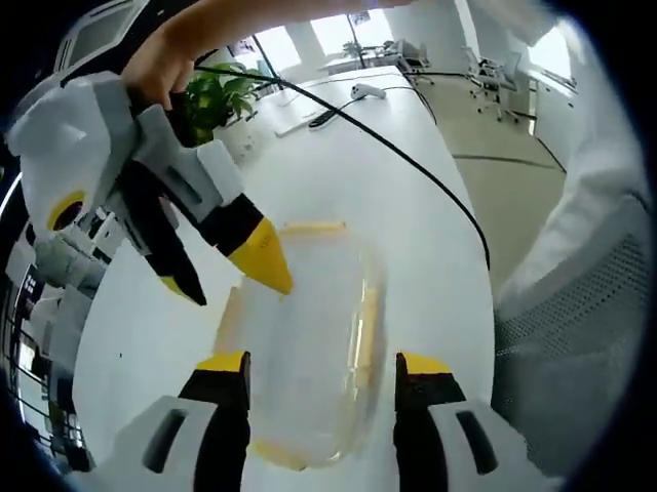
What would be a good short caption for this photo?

Yellow-tipped grippers over a white office table

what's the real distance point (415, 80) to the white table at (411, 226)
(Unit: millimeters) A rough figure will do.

The real-world distance between point (415, 80) and the white table at (411, 226) is approximately 4501 mm.

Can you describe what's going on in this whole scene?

A wide-angle wrist view looks down on a long white table where a shallow, pale tray with yellowish edges sits between two yellow-tipped gripper fingers. Another gripper with yellow tips reaches in from the left, near a hand or forearm, and a black cable runs across the view. Behind it is a bright office with a green plant, rolling chairs and windows.

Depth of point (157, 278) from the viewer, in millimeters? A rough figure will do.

From where the picture was taken, point (157, 278) is about 361 mm away.

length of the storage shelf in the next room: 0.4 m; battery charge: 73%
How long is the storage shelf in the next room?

The storage shelf in the next room is 0.4 m long.

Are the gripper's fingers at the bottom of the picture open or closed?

Open, with a gap between them

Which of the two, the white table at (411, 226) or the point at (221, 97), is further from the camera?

Of the pair the white table at (411, 226) and the point at (221, 97), the one farther out is the point at (221, 97).

